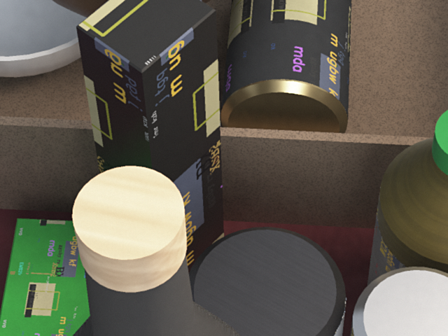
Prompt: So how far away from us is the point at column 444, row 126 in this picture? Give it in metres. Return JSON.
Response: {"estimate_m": 0.567}

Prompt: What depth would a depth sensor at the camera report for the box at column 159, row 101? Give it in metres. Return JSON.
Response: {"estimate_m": 0.563}

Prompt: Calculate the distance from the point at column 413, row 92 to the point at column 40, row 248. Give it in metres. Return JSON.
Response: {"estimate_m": 0.232}

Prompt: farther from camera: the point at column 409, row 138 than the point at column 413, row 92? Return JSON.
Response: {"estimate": false}

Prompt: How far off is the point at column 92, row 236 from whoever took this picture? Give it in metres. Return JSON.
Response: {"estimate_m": 0.368}

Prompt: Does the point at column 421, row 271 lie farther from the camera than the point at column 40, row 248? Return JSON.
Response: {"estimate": false}

